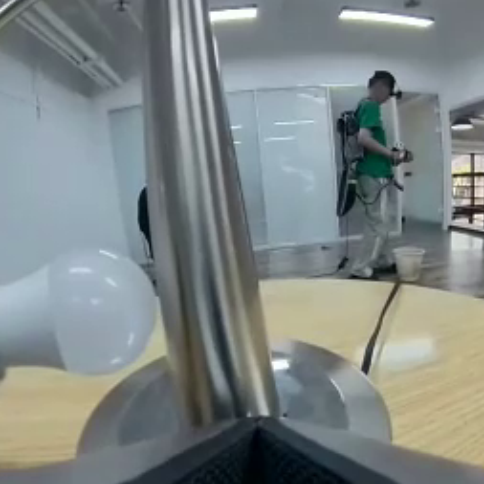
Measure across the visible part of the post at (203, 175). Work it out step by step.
Real size ≈ 3.5 cm
Opposite edges: (148, 185), (237, 170)
Size in the image = √((237 - 148)² + (185 - 170)²) = 90 px
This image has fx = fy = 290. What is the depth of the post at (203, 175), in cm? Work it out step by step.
Distance from the camera = focal length · real size / size in the image = 290 · 3.5 / 90 = 11.3 cm
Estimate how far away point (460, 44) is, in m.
3.152
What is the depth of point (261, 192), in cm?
420.4
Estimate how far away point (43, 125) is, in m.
2.531
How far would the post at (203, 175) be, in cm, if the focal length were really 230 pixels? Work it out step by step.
Distance from the camera = focal length · real size / size in the image = 230 · 3.5 / 90 = 8.9 cm
